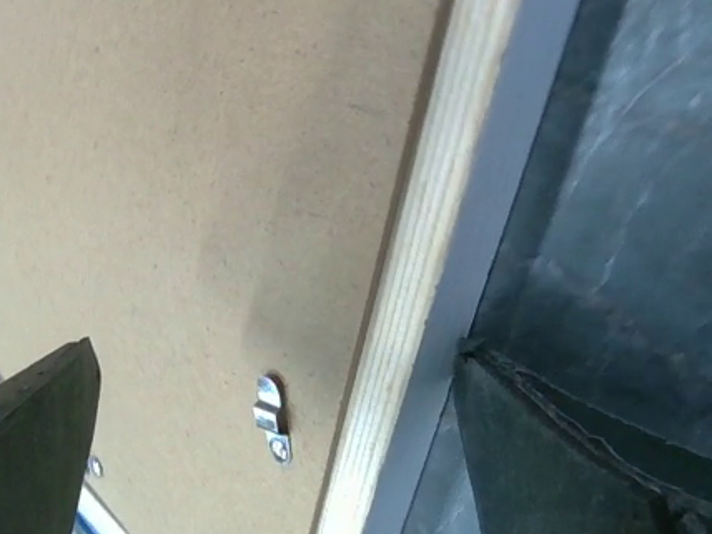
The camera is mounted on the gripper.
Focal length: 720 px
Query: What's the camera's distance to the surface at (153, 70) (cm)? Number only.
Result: 19.2
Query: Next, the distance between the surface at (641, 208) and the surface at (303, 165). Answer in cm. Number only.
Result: 7.3
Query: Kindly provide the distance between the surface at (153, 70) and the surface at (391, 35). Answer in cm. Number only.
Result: 8.0
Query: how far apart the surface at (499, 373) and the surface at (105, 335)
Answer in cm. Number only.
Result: 16.3
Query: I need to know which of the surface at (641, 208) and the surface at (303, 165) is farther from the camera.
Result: surface at (303, 165)
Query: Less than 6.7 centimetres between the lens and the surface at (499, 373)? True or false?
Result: false
